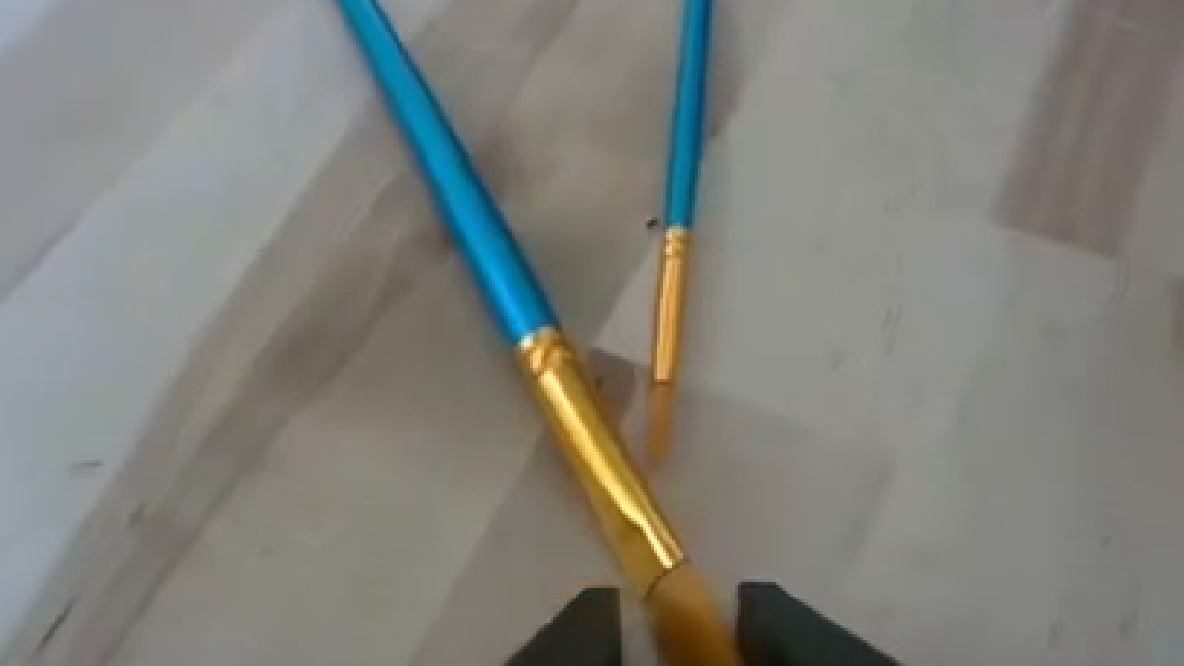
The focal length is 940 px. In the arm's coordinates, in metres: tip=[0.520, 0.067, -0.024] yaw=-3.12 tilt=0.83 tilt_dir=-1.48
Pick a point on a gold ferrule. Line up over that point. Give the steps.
Gold ferrule: at (641, 540)
Spot straight below the gripper: (682, 621)
Offset right in the picture ≈ -0.004 m
Offset up in the picture ≈ 0.003 m
Picture right, in the arm's axes = (cos(yaw), sin(yaw)) = (cos(-3.12), sin(-3.12)) = (-1.000, -0.022)
Picture up, in the arm's axes = (-sin(yaw), cos(yaw)) = (0.022, -1.000)
Move = offset right × picture right + offset up × picture up = -0.004 × (-1.000, -0.022) + 0.003 × (0.022, -1.000) = (0.004, -0.003) m
Target = tip + move = (0.520, 0.067) + (0.004, -0.003) = (0.524, 0.064) m
Length of the move = √(0.004² + (-0.003)²) = 0.005 m
Lined up already (within 0.02 m)? 0.005 < 0.02, so yes
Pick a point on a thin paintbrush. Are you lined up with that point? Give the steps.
Thin paintbrush: at (693, 638)
Spot straight below the gripper: (682, 621)
Offset right in the picture ≈ 0.001 m
Offset up in the picture ≈ -0.007 m
Picture right, in the arm's axes = (cos(yaw), sin(yaw)) = (cos(-3.12), sin(-3.12)) = (-1.000, -0.022)
Picture up, in the arm's axes = (-sin(yaw), cos(yaw)) = (0.022, -1.000)
Move = offset right × picture right + offset up × picture up = 0.001 × (-1.000, -0.022) + (-0.007) × (0.022, -1.000) = (-0.001, 0.007) m
Target = tip + move = (0.520, 0.067) + (-0.001, 0.007) = (0.519, 0.074) m
Length of the move = √((-0.001)² + 0.007²) = 0.007 m
Lined up (within 0.02 m)? 0.007 < 0.02, so yes
